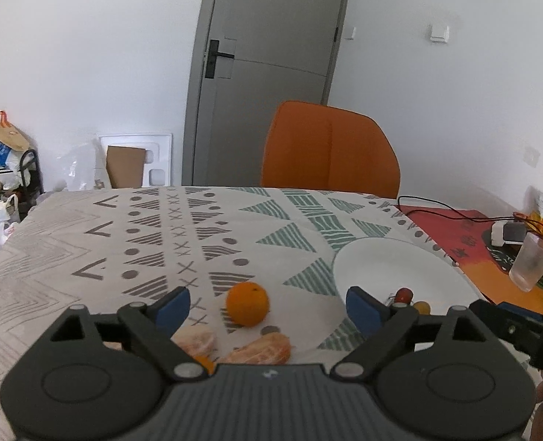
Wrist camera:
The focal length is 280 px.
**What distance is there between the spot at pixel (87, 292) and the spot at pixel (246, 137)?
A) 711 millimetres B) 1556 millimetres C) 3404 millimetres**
B

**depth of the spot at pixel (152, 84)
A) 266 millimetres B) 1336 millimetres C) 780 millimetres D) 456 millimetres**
B

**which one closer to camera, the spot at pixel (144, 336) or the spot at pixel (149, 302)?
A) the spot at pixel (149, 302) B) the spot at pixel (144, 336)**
B

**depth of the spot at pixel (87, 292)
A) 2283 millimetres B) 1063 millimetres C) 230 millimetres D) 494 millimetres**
C

